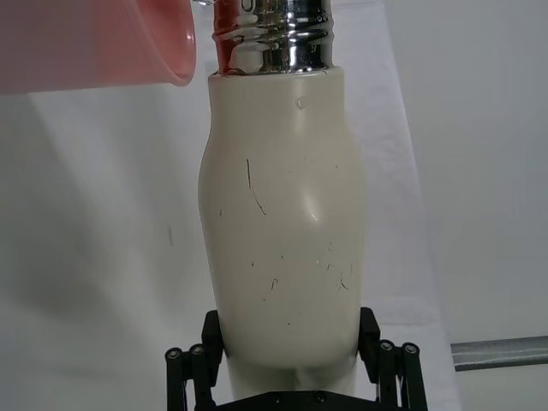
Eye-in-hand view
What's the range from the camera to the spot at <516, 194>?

Roughly 0.636 m.

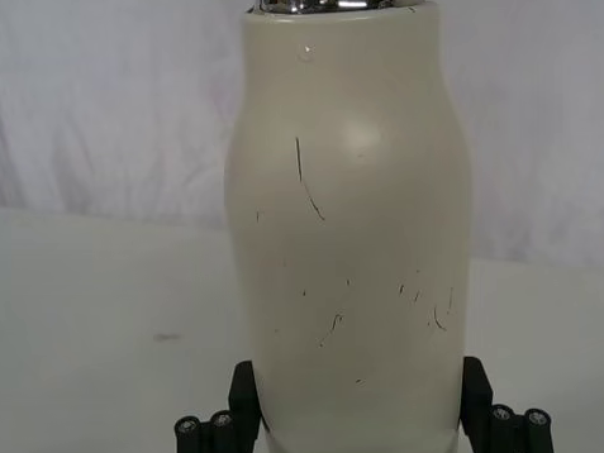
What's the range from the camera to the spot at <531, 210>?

Roughly 0.443 m.

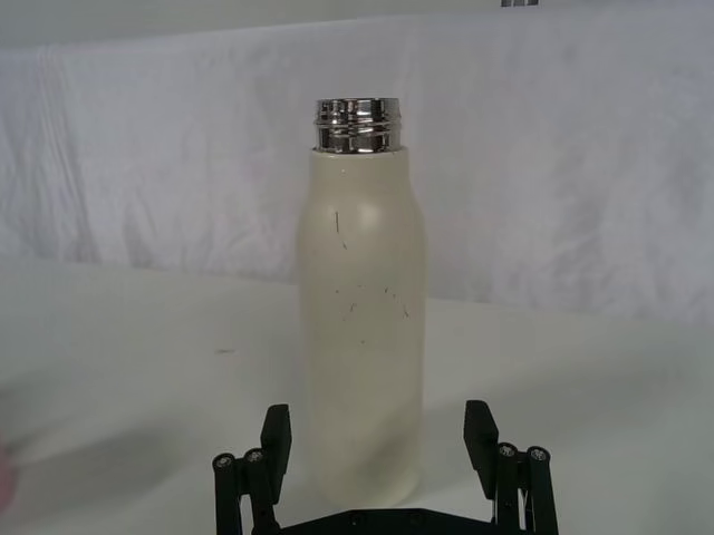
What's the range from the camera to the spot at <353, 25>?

Roughly 0.495 m.

